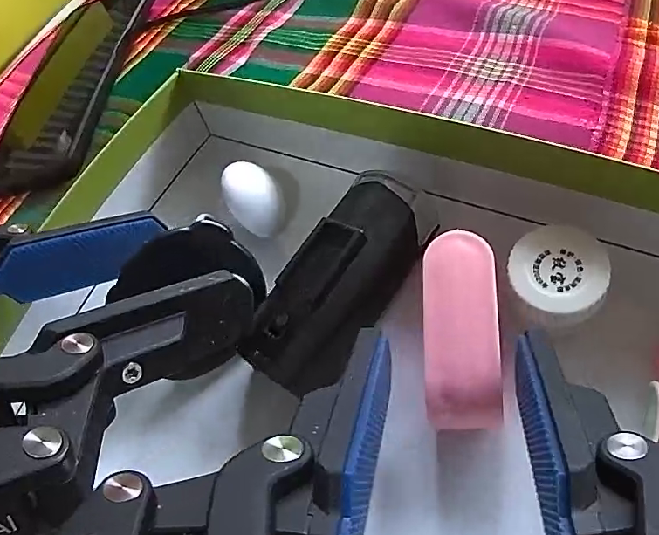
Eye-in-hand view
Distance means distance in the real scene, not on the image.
<question>What is the distance between the spot at pixel <425, 504> and the spot at pixel <529, 318>, measured point to point? Tell me briefly.</question>
<answer>About 55mm apart.</answer>
<question>Checking: how far is the spot at pixel <428, 72> from my camera right now? Tell me briefly.</question>
<answer>About 207mm.</answer>
<question>Depth order question: does the spot at pixel <529, 362> come after the spot at pixel <425, 504> going away from the camera?</question>
<answer>no</answer>
<question>Can you tell me which is farther away, the spot at pixel <529, 318> or the spot at pixel <188, 146>? Tell me briefly.</question>
<answer>I think the spot at pixel <188, 146>.</answer>
<question>Quick one: depth of the spot at pixel <212, 195>? Tell me briefly.</question>
<answer>I'd say 199mm.</answer>
<question>What depth does the camera see the spot at pixel <491, 517> at? Tell me briefly.</question>
<answer>Its depth is about 118mm.</answer>
<question>Say how far the spot at pixel <491, 517> is from the spot at pixel <188, 146>. Tell me briefly.</question>
<answer>172mm or so.</answer>
